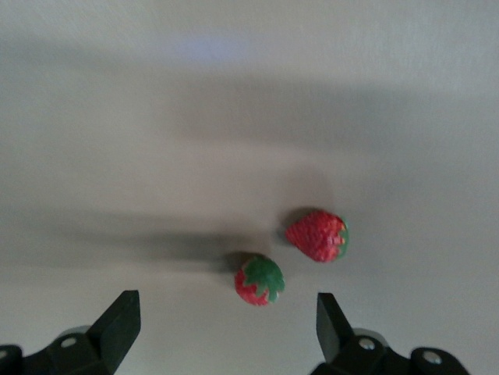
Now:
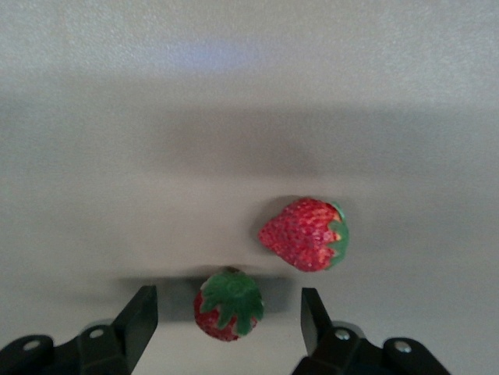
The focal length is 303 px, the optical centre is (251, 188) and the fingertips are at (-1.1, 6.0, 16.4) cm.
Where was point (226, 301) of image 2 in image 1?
[261, 280]
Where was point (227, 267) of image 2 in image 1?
[258, 255]
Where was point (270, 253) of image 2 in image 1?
[293, 246]
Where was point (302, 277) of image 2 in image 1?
[315, 265]
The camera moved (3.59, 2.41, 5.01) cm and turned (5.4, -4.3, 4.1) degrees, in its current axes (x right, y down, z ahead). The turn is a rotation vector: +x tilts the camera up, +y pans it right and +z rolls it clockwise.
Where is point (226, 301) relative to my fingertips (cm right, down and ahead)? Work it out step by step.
Same point in image 1: (261, 280)
Lens distortion: small
With the camera's turn undone = (261, 280) rotated by (-5.4, 4.3, -4.1) degrees = (292, 311)
Parallax in x = 292 - 226 = 66 px
Pixels from centre = 292 - 251 = 41 px
Depth = (focal length · move right - pixels from centre · move ahead) / parallax = (303 · 3.59 - 41 · 5.01) / 66 = (1087.77 - 205.41) / 66 = 882.36 / 66 = 13.4 cm
Right of the camera = (x - centre x) · depth / focal length = (226 - 251) · 13.4 / 303 = -1.1 cm
Down from the camera = (y - centre y) · depth / focal length = (301 - 188) · 13.4 / 303 = 5.0 cm
Offset = (right, down, depth) - fingertips = (-1.1, 5.0, 13.4) - (-1.1, 6.0, 16.4) = (0.0, -1.0, -3.0) cm
Between the fingers? maybe
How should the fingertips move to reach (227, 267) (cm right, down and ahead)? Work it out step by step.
Same point in image 1: (258, 255)
Lens distortion: small
With the camera's turn undone = (258, 255) rotated by (-5.4, 4.3, -4.1) degrees = (287, 285)
Parallax in x = 287 - 227 = 60 px
Pixels from centre = 287 - 251 = 36 px
Depth = (focal length · move right - pixels from centre · move ahead) / parallax = (303 · 3.59 - 36 · 5.01) / 60 = (1087.77 - 180.36) / 60 = 907.41 / 60 = 15.1 cm
Right of the camera = (x - centre x) · depth / focal length = (227 - 251) · 15.1 / 303 = -1.2 cm
Down from the camera = (y - centre y) · depth / focal length = (267 - 188) · 15.1 / 303 = 3.9 cm
Offset = (right, down, depth) - fingertips = (-1.2, 3.9, 15.1) - (-1.1, 6.0, 16.4) = (-0.1, -2.1, -1.3) cm
Between the fingers? no
